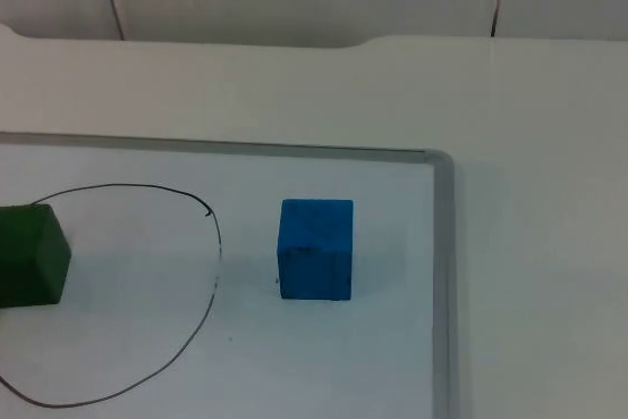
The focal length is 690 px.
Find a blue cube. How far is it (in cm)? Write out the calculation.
Location: (316, 249)
Edge pixels: (313, 298), (316, 200)
Span in the image = sqrt((316 - 313)^2 + (298 - 200)^2) = 98 px
True span: about 6.7 cm
Distance from the camera = focal length * true span / span in the image = 690 * 6.7 / 98 = 47.2 cm
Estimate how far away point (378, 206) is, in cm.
54.0
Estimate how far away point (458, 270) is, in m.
0.50
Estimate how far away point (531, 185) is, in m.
0.56
